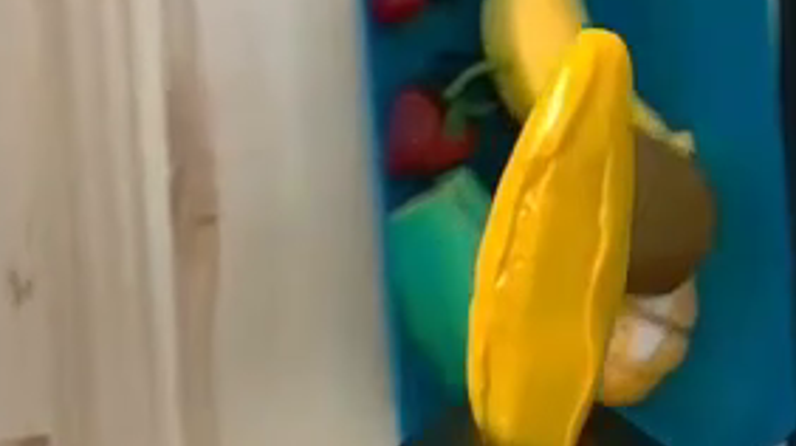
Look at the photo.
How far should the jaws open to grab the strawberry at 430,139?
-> 3 cm
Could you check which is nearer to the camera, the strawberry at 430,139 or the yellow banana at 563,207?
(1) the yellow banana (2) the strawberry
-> (1)
